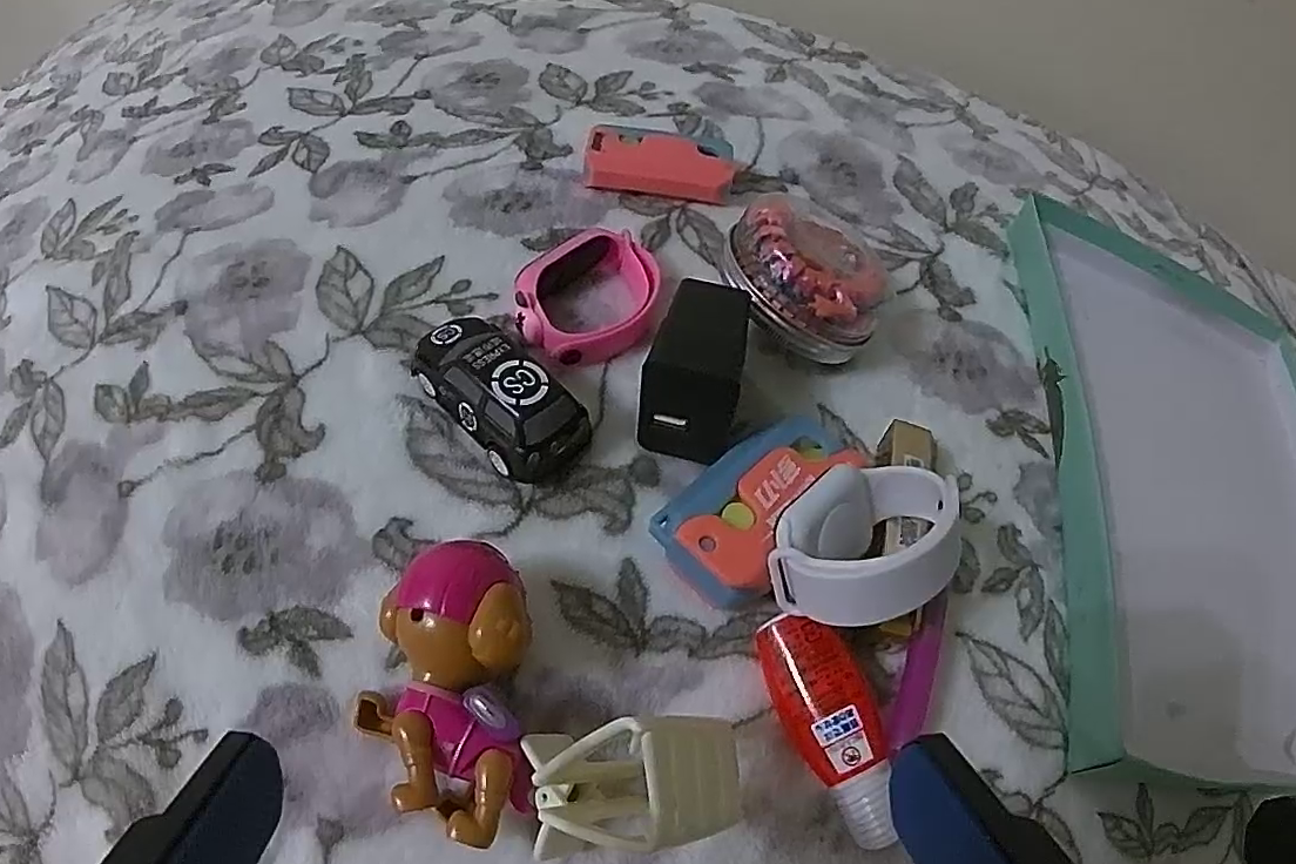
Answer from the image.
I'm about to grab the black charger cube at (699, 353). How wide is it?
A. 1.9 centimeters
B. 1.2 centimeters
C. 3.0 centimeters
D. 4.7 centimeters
C.
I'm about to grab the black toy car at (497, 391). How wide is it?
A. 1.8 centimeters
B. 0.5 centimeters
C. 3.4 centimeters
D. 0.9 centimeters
C.
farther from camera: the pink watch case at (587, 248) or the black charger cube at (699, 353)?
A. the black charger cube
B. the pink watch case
B.
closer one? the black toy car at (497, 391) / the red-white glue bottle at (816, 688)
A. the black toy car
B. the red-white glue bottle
B.
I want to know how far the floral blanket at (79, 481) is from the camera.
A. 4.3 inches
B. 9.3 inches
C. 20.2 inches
B.
